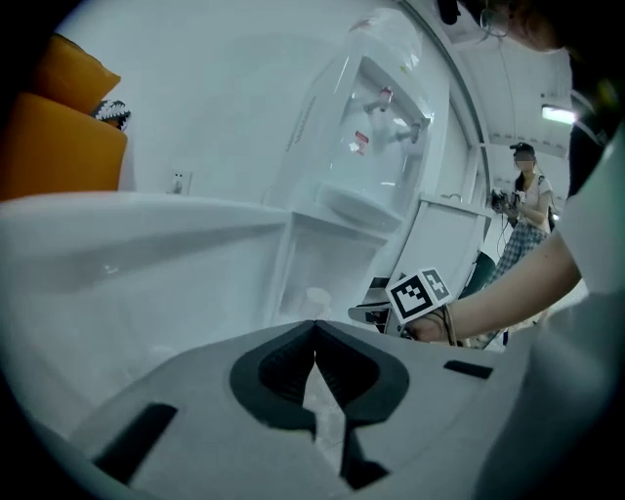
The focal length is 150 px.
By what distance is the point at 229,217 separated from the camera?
0.10 meters

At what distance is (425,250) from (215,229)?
1.18 m

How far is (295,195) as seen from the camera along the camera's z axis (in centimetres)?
20.9

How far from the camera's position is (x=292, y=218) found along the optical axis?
22.0cm

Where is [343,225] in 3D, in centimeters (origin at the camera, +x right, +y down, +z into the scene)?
(5.2, -4.3, 25.0)

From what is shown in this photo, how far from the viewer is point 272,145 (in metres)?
0.46

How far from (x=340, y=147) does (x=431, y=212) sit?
3.337 ft

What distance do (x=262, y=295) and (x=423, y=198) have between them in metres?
1.19

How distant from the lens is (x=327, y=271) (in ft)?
1.17

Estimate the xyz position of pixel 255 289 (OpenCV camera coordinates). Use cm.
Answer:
(-9.3, 6.4, 22.3)

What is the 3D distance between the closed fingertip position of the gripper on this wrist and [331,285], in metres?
0.28

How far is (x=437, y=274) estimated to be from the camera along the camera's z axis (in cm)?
20.0

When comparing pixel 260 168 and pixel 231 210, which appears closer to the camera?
pixel 231 210

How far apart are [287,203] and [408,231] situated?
42.94 inches

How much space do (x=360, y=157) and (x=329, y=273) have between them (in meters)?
0.27

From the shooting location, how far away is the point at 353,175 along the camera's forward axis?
257 millimetres

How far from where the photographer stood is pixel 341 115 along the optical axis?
0.19 metres

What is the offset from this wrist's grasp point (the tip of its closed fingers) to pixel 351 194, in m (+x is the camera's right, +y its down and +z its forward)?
(0.049, -0.137, 0.103)

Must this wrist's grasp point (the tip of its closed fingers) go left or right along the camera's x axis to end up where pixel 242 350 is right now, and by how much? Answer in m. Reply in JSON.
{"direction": "left", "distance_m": 0.045}

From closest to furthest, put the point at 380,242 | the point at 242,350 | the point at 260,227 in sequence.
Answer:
the point at 242,350, the point at 260,227, the point at 380,242

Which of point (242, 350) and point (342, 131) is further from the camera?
point (342, 131)

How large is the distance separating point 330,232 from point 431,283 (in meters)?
0.20

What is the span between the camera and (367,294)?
967mm

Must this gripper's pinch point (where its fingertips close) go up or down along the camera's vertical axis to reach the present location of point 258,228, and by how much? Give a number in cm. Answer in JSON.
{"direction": "up", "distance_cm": 7.8}

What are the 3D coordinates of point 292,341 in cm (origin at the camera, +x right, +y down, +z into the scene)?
(-1.2, 5.3, 7.7)

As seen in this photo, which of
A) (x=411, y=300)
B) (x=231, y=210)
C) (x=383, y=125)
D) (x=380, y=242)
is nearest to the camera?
(x=231, y=210)
